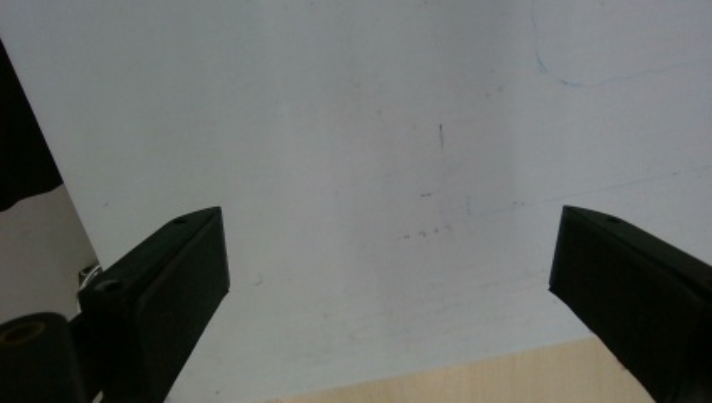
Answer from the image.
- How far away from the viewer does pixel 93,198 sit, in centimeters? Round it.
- Somewhere near 23 centimeters.
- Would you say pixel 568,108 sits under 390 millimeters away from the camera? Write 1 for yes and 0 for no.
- 1
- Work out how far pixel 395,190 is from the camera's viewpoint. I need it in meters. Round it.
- Roughly 0.24 meters.
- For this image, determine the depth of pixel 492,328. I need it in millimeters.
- I'd say 276 millimeters.
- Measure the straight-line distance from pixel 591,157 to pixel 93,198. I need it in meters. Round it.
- Best guess: 0.33 meters.
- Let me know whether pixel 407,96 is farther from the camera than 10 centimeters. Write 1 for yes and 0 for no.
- 1
